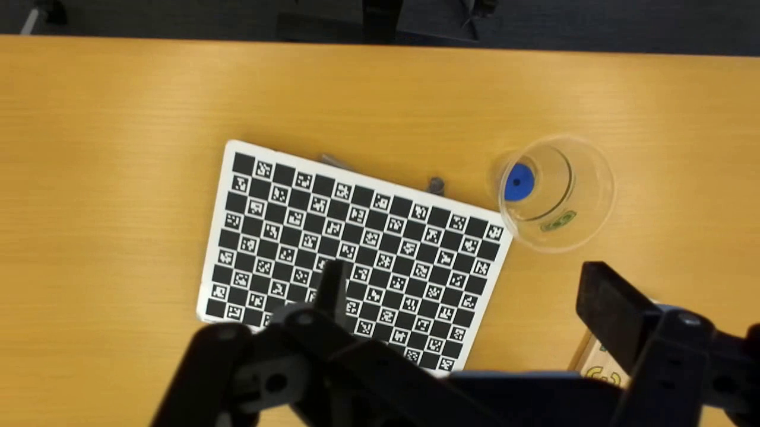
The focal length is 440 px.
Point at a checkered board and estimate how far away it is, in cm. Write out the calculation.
Location: (304, 212)
Edge pixels: (211, 228), (491, 292)
Size in the image = sqrt((491 - 211)^2 + (292 - 228)^2) = 287 px
True size ≈ 30.2 cm
Distance from the camera = focal length * true size / size in the image = 440 * 30.2 / 287 = 46.3 cm
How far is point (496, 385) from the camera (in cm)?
9.3
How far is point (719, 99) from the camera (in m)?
0.430
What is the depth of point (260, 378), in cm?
11.0
